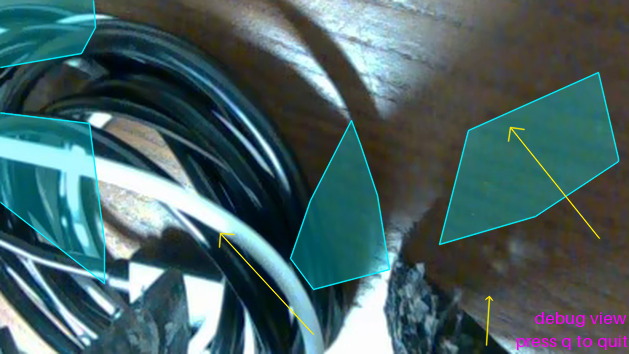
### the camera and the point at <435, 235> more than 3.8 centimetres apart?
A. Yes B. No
A. Yes

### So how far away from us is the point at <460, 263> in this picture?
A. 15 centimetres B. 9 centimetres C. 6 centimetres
B. 9 centimetres

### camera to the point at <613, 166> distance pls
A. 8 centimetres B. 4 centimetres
A. 8 centimetres

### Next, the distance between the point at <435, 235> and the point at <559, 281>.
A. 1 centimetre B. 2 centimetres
B. 2 centimetres

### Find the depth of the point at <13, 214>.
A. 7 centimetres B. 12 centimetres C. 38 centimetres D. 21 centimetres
B. 12 centimetres

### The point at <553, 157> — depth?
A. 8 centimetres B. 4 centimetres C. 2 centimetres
A. 8 centimetres

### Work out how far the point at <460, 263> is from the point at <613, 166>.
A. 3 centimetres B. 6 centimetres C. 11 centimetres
A. 3 centimetres

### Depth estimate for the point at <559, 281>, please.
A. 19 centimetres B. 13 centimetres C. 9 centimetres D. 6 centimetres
C. 9 centimetres

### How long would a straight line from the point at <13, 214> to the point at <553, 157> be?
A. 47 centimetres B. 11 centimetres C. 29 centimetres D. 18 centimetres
B. 11 centimetres

